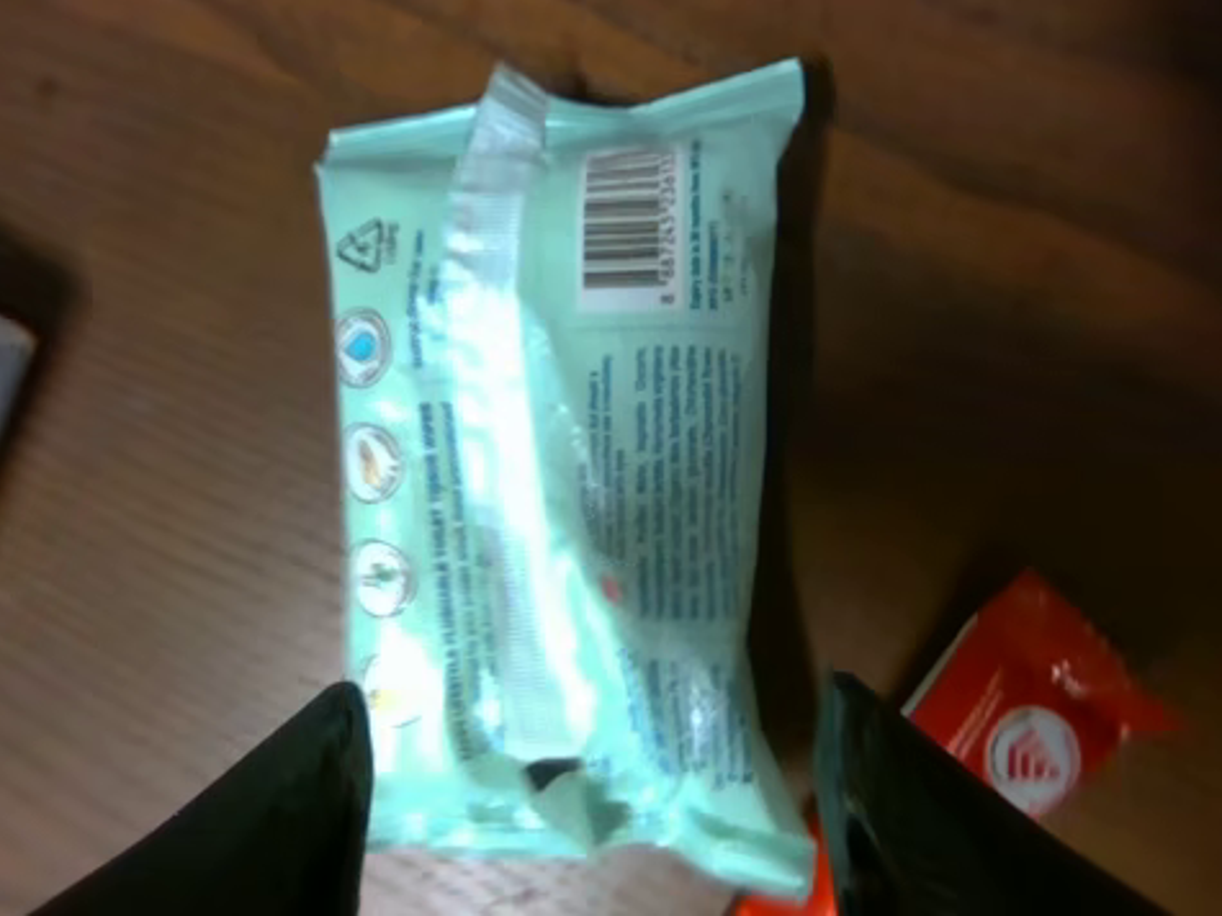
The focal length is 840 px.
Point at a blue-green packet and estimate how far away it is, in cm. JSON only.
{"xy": [549, 225], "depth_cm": 12.7}
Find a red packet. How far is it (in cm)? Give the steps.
Pixel: (1030, 701)
Opposite edges: (960, 631), (1095, 766)
Apparent span = √((1095 - 960)² + (766 - 631)²) = 191 px
True span ≈ 2.9 cm
Distance = focal length × true span / apparent span = 840 × 2.9 / 191 = 12.8 cm
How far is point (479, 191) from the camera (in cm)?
13.2
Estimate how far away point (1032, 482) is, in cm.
13.9
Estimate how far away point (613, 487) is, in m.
0.127
